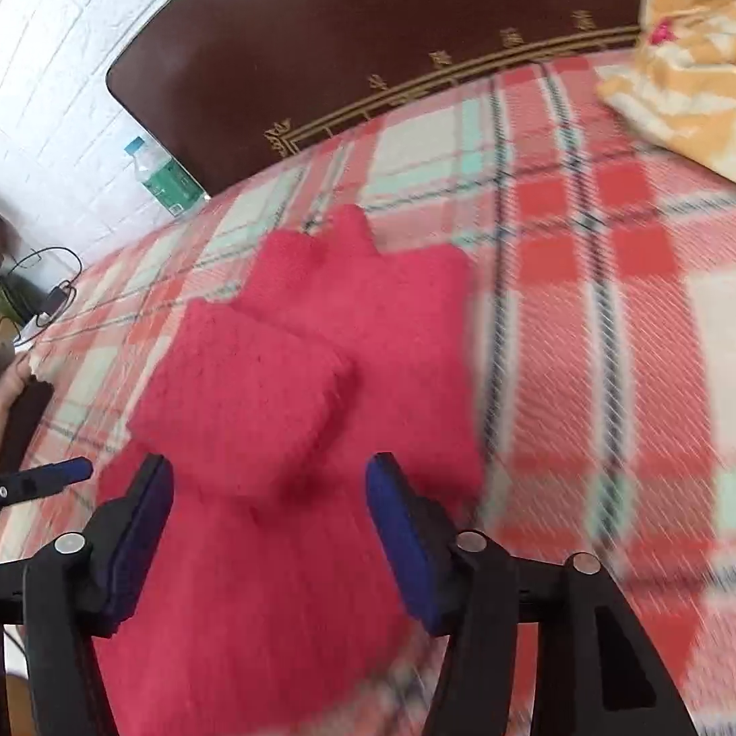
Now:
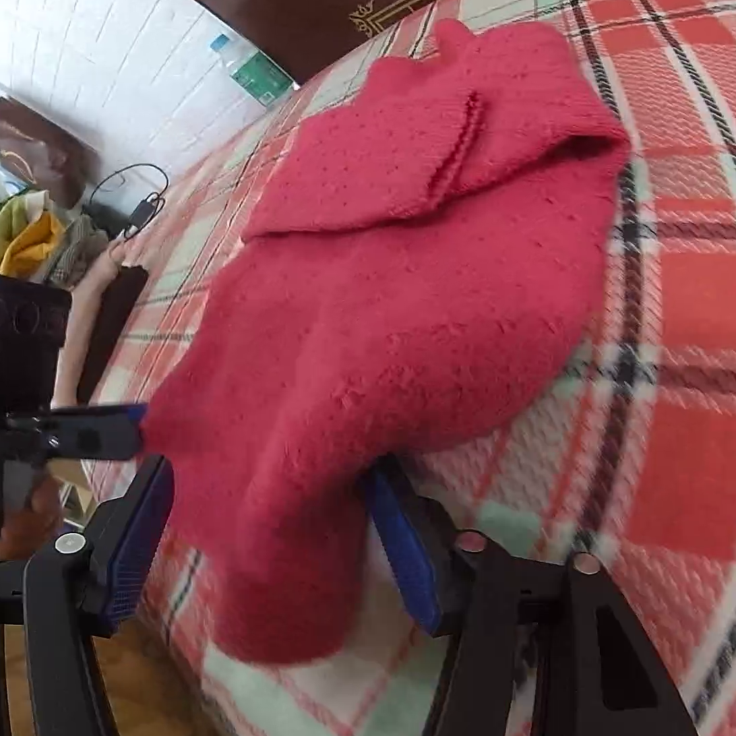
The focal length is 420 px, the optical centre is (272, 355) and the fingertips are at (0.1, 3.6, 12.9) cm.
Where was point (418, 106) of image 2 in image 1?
[284, 348]
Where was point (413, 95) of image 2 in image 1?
[292, 318]
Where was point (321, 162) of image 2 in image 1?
[197, 382]
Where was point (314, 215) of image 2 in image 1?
[183, 455]
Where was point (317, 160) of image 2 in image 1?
[193, 377]
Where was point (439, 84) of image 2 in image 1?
[320, 309]
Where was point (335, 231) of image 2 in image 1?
[200, 485]
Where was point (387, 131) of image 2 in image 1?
[252, 368]
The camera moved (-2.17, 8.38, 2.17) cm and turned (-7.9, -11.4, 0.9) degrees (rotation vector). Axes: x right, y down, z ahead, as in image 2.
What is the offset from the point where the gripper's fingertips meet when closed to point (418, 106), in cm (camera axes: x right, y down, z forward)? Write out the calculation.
Same point in image 1: (284, 348)
Lens distortion: too large to triangulate
Depth by eye ≈ 15.4 cm
Right of the camera ≈ 6.5 cm
Down from the camera ≈ -11.0 cm
Offset = (right, down, depth) − fingertips = (6.5, -11.0, 15.4) − (0.1, 3.6, 12.9) = (6.4, -14.6, 2.5) cm
Between the fingers? no
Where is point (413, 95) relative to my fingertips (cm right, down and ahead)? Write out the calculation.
Same point in image 1: (292, 318)
Lens distortion: too large to triangulate
Depth by eye ≈ 16.4 cm
Right of the camera ≈ 6.7 cm
Down from the camera ≈ -12.4 cm
Offset = (right, down, depth) − fingertips = (6.7, -12.4, 16.4) − (0.1, 3.6, 12.9) = (6.6, -16.0, 3.5) cm
Between the fingers? no
